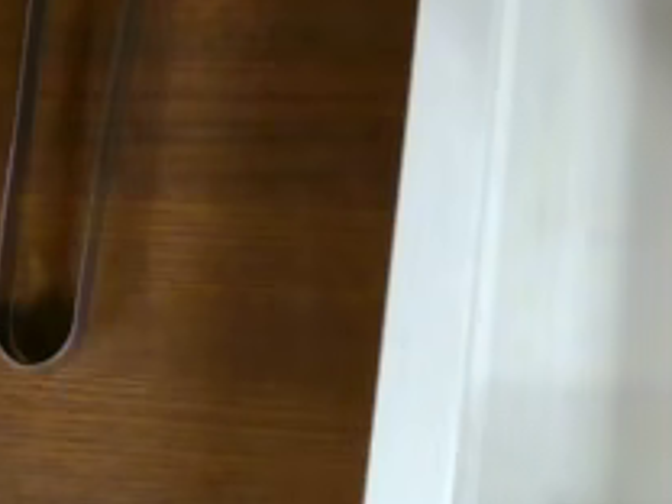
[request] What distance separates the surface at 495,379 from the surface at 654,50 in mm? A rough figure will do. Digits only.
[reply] 95
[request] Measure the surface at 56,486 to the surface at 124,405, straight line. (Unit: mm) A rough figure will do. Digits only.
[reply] 25
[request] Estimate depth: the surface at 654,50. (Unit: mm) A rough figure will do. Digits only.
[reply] 275
